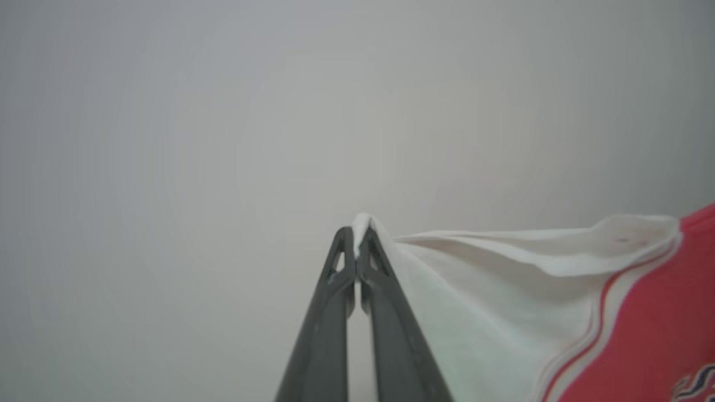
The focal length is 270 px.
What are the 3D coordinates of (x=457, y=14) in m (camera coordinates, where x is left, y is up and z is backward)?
(-0.123, 0.215, -0.323)

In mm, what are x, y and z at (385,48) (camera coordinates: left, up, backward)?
(-37, 178, -335)

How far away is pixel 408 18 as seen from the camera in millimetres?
328

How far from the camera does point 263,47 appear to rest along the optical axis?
0.378m

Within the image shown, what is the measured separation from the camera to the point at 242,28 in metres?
0.378

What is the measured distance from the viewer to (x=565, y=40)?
1.064 ft

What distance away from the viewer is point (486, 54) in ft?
1.065

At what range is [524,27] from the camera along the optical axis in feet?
1.046

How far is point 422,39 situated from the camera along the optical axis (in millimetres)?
327

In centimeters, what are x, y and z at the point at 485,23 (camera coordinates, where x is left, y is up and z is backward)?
(-15.5, 20.3, -32.0)

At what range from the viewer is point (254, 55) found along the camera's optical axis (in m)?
0.379

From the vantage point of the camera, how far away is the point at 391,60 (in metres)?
0.340
